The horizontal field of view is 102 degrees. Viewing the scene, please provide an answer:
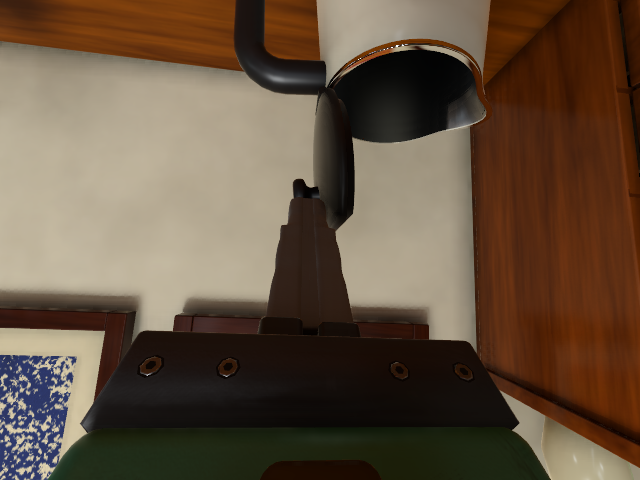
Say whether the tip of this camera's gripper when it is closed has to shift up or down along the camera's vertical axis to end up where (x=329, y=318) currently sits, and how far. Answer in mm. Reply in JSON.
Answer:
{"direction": "down", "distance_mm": 44}

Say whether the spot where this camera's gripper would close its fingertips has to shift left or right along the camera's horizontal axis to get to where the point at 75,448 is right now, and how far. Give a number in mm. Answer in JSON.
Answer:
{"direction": "left", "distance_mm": 29}

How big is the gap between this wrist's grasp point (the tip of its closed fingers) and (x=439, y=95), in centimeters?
19.3

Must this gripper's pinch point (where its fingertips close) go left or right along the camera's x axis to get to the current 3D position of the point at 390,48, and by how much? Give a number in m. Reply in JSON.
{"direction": "right", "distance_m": 0.051}

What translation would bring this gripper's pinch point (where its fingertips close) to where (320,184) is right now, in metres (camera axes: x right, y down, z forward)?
(0.009, -0.019, 0.012)

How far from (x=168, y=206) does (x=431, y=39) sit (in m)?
0.41

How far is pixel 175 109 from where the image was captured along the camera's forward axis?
1.440 ft

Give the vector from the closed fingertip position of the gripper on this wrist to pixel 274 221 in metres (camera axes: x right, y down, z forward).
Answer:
(-0.067, -0.011, 0.264)

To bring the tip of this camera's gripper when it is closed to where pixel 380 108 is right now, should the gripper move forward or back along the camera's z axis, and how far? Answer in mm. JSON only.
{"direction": "forward", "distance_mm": 112}

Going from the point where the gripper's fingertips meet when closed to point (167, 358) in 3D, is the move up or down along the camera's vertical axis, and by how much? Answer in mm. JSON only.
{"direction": "down", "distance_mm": 44}

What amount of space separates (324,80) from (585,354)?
37.8 cm

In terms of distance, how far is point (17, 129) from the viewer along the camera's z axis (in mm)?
408

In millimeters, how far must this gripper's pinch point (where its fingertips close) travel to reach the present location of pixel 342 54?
111

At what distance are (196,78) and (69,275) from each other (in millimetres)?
376

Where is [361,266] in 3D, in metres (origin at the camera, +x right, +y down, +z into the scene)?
(0.070, 0.045, 0.436)

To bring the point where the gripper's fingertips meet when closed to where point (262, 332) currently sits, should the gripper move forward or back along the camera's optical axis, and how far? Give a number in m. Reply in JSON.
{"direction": "back", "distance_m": 0.096}

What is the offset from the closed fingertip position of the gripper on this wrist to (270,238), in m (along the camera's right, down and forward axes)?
(-0.073, 0.017, 0.259)

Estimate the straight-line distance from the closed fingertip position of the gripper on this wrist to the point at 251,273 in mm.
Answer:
278

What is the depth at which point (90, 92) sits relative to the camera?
42.8cm

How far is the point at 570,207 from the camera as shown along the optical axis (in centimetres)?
30.0
